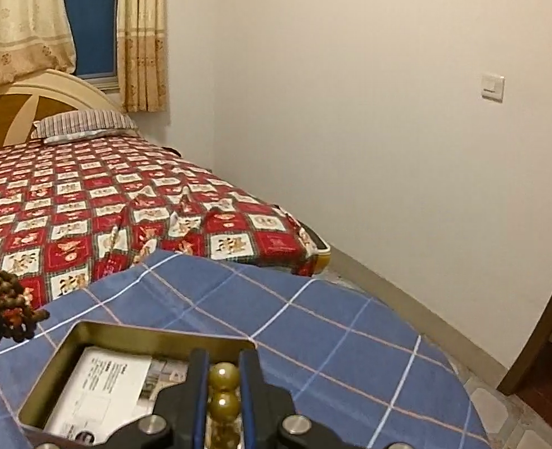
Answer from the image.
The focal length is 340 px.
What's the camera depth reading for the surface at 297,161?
~6.4 feet

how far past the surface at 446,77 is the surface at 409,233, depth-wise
~0.9 feet

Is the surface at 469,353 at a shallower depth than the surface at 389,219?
yes

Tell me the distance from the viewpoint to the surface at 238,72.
~7.3 feet

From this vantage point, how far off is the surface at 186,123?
~8.2 feet

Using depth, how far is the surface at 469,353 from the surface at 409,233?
~1.9 feet

